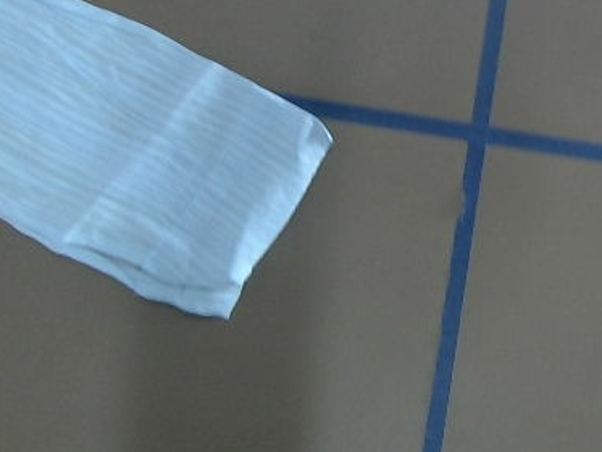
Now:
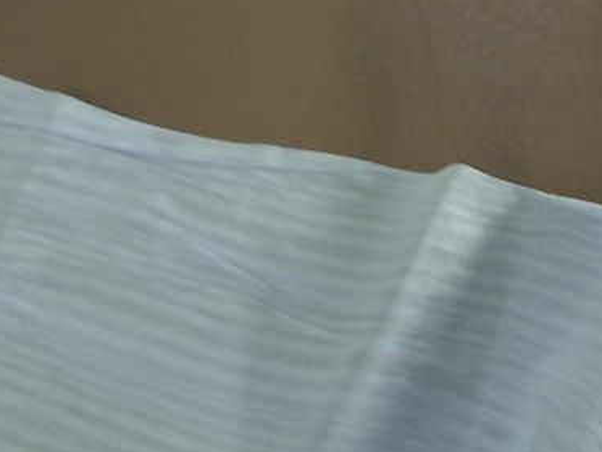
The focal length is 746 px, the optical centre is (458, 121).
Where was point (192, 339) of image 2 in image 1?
[57, 103]
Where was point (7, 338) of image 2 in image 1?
out of view
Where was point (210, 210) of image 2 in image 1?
[75, 39]
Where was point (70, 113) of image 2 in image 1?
out of view
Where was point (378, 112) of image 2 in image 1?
[175, 7]
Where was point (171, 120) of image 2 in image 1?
out of view
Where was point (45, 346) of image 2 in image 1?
out of view
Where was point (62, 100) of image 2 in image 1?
out of view
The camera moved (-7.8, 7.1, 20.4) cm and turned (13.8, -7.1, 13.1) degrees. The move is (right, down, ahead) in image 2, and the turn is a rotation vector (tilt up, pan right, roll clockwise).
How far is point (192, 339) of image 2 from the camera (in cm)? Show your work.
Same point in image 1: (57, 103)
Lens distortion: small
With the camera's turn undone = (57, 103) rotated by (-13.8, 7.1, -13.1) degrees = (183, 360)
Disparity in y = 360 - 339 = 21 px
Pixels from centre = 360 - 121 = 239 px
Depth = (focal length · move down - pixels from centre · move ahead) / disparity = (746 · 7.1 - 239 · 20.4) / 21 = (5296.6 - 4875.6) / 21 = 421 / 21 = 20.0 cm
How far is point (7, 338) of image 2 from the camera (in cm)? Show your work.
Same point in image 1: out of view, so can't triangulate
Depth ≈ 20.2 cm
